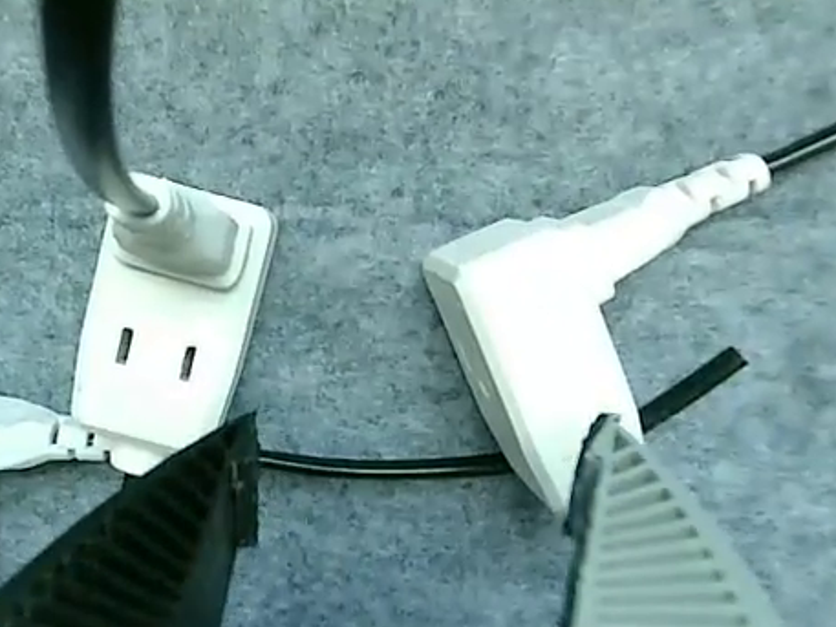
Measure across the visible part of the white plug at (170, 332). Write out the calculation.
Actual size ≈ 2.9 cm
Edge pixels: (86, 311), (246, 351)
Size in the image = √((246 - 86)² + (351 - 311)²) = 165 px
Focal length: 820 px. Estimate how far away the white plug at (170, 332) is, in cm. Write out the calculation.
Depth = focal length · actual size / size in the image = 820 · 2.9 / 165 = 14.4 cm
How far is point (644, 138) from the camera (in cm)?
14.8
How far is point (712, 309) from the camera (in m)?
0.154
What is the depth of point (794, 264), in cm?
15.0
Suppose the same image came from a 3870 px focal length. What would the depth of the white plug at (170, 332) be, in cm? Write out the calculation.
Depth = focal length · actual size / size in the image = 3870 · 2.9 / 165 = 68.0 cm
